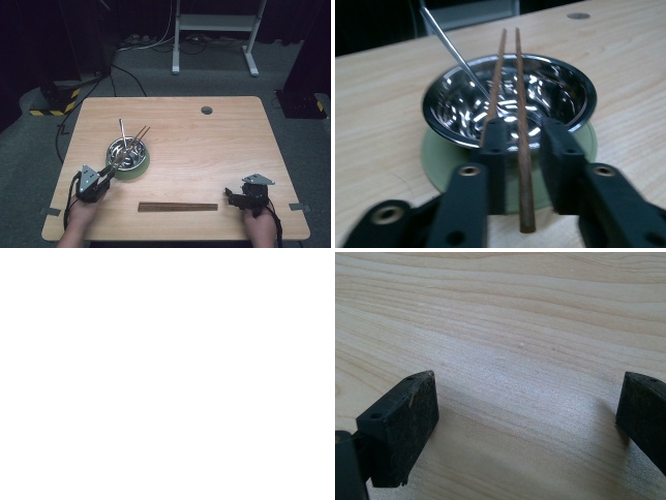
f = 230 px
(1) Is the table seen at (522, 314) in front of the spot at pixel (452, 390), as seen from the camera? Answer yes or no.
Solution: No.
(2) Is the spot at pixel (402, 359) in front of the spot at pixel (414, 438), as seen from the camera? Answer yes or no.
Solution: No.
(3) Is the spot at pixel (660, 472) in front of the spot at pixel (392, 446), as seen from the camera? Answer yes or no.
Solution: No.
(4) depth from camera for the spot at pixel (411, 391)
Solution: 73 mm.
(5) How far apart, point to point, are the spot at pixel (402, 359) and the table seen at (522, 314)?
Solution: 69 mm.
